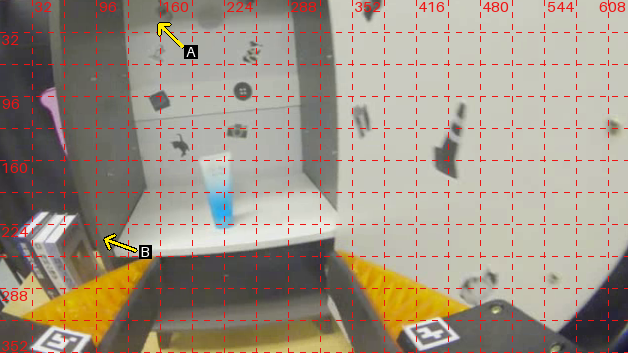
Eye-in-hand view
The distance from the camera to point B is 36.9 cm.
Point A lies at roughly 52.1 cm from the camera.
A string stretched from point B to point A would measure 47.8 cm.
